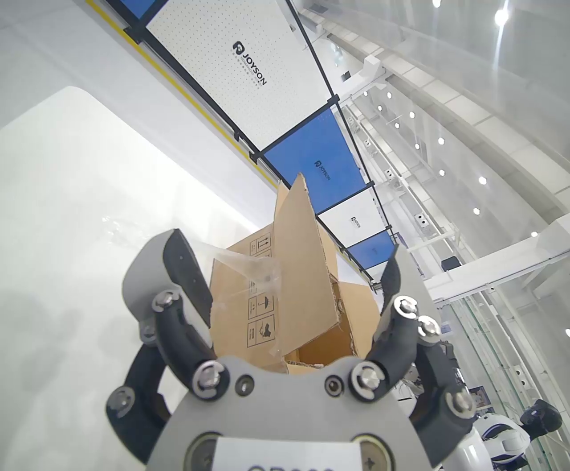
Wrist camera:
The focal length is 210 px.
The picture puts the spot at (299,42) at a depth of 1.8 m.
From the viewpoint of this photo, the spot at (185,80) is 1.9 m away.
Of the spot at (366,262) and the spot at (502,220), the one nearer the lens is the spot at (366,262).
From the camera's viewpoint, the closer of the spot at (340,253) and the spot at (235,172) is the spot at (235,172).
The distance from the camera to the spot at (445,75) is 7.1 m.
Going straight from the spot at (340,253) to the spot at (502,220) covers 6.3 m.
